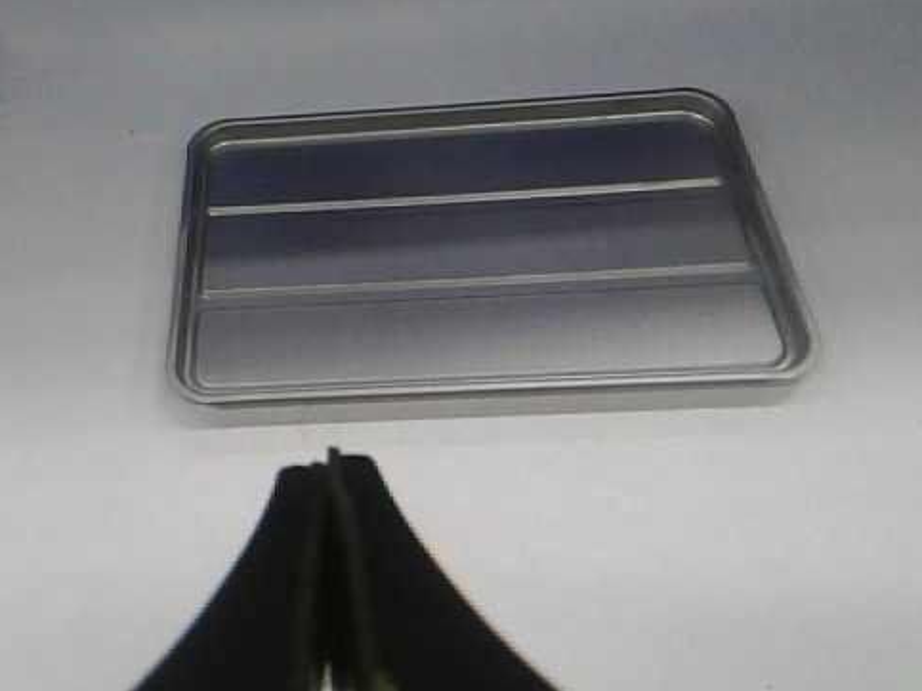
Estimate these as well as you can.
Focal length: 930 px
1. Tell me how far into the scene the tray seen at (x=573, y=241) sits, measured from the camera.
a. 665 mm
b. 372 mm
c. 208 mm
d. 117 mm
b
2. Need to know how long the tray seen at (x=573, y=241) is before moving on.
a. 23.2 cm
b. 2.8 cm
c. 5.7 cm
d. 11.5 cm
a
